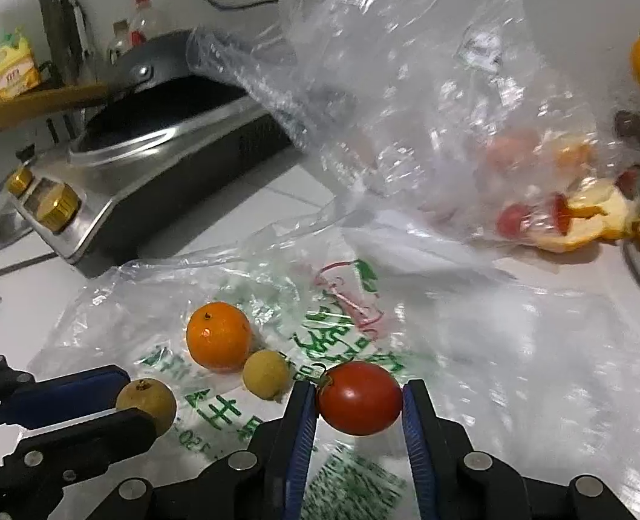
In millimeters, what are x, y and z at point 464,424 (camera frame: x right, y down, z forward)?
(70, 81, 161)

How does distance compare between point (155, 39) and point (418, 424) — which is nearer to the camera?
point (418, 424)

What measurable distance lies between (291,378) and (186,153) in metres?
0.206

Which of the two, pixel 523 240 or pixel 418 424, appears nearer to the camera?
pixel 418 424

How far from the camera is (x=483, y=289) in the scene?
0.619 ft

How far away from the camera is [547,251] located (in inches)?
10.18

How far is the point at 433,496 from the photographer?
0.208 ft

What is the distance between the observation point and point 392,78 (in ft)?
0.784

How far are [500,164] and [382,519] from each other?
23.3 cm

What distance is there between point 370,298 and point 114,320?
0.183 metres

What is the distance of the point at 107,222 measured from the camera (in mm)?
252

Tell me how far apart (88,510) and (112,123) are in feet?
1.288

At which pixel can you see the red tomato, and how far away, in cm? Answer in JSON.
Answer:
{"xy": [359, 398], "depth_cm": 10.5}

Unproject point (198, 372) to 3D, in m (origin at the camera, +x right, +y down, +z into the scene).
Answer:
(-0.076, 0.068, 0.215)

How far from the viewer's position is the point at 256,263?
0.240m

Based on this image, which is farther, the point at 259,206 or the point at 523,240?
the point at 259,206

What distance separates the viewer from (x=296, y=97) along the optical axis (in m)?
0.334

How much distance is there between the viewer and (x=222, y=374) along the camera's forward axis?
0.695 feet
